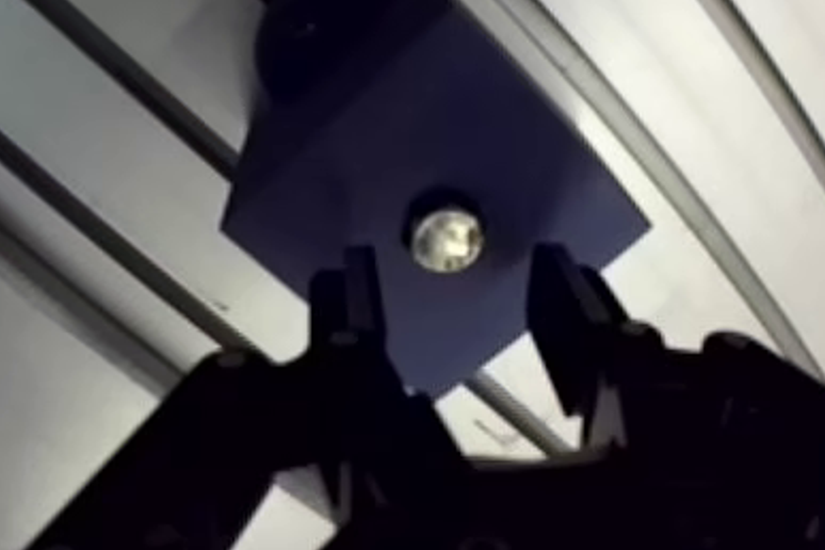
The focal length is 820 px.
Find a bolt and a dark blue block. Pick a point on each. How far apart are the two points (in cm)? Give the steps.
Bolt: pixel (446, 239), depth ~ 18.4 cm
Dark blue block: pixel (350, 128), depth ~ 17.8 cm
Offset in the image plane ~ 3.3 cm
Depth offset = 18.4 - 17.8 = 0.6 cm
Total distance = sqrt(offset in the image plane**2 + depth offset**2) = sqrt(3.3**2 + 0.6**2) = 3.4 cm
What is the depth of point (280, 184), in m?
0.18
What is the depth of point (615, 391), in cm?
11.6
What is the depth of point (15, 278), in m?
0.27
